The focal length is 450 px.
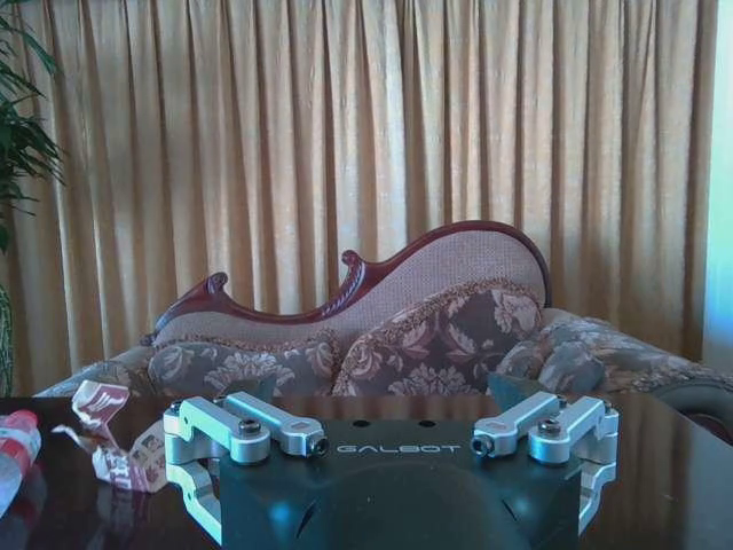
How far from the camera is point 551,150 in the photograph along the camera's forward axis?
229.5 cm

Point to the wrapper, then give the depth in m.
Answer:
(109,440), 0.421 m

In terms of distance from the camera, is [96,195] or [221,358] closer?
[221,358]

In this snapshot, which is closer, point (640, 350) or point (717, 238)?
point (640, 350)

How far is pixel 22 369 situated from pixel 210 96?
1858 mm

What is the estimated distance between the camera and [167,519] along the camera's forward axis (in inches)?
15.73

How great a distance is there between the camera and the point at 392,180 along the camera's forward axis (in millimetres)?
2283

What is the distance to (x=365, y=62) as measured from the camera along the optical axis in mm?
2271

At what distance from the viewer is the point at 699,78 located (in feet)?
7.23

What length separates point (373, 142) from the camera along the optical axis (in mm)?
2310

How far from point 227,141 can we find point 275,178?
1.036ft

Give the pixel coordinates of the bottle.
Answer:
(14,450)

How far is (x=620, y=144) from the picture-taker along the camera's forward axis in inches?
89.50

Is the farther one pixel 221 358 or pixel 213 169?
pixel 213 169

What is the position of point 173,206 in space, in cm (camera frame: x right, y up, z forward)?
(-101.1, 38.1, 240.1)

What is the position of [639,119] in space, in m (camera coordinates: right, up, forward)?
(1.427, 0.811, 2.277)

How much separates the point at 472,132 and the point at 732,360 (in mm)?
1514

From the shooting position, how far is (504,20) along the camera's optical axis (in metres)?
2.25

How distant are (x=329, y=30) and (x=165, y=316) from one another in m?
1.62
